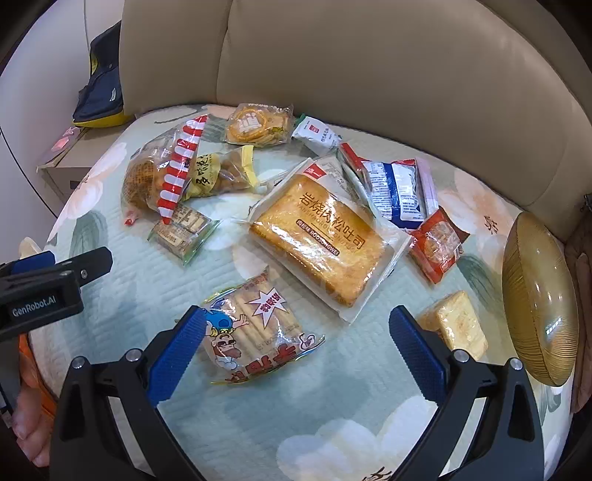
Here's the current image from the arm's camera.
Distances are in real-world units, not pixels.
Based on this photo, what's the distance between pixel (384, 124) and pixel (121, 319)? Answer: around 417 mm
Pixel (284, 348) — depth? Answer: around 157 mm
How far does pixel (384, 124) lie from the point of view of this shot? Answer: around 294 mm
Which is closer to the camera if you compare pixel (356, 87) and pixel (155, 329)? Answer: pixel (155, 329)
